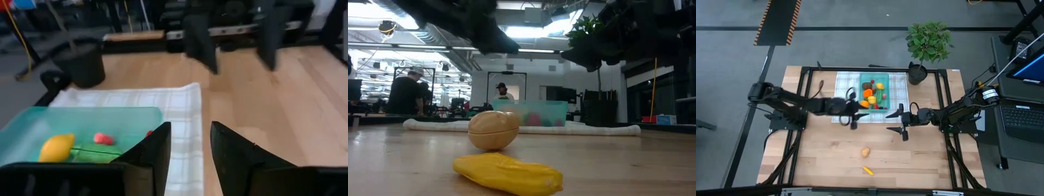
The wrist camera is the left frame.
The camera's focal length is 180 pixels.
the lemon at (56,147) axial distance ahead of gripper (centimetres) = 13.8
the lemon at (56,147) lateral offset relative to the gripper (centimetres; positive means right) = -20.0
